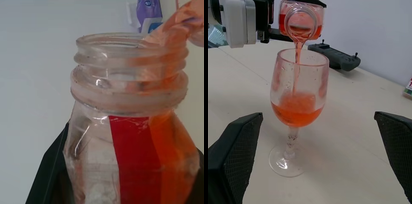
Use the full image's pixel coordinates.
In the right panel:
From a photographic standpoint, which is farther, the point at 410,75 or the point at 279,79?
the point at 410,75

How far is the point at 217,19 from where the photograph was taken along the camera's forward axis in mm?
196

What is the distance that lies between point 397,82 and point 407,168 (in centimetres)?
61.9

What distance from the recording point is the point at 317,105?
0.192m

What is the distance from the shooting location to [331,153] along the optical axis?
0.965ft

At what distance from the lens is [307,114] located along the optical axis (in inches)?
7.52

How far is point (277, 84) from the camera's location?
0.587 ft

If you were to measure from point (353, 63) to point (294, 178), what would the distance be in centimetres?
43.3

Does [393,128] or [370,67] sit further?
[370,67]

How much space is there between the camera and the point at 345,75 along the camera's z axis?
60.3 centimetres

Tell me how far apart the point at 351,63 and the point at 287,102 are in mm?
426

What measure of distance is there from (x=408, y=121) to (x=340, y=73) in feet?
1.788

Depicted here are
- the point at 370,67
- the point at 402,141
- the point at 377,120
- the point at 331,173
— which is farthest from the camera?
the point at 370,67

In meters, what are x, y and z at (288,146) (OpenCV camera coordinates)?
(-0.032, 0.067, 0.250)

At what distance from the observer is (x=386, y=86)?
0.580 metres

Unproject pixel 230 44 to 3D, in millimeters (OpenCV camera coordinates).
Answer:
(-92, -66, 187)

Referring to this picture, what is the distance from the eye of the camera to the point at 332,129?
347 mm

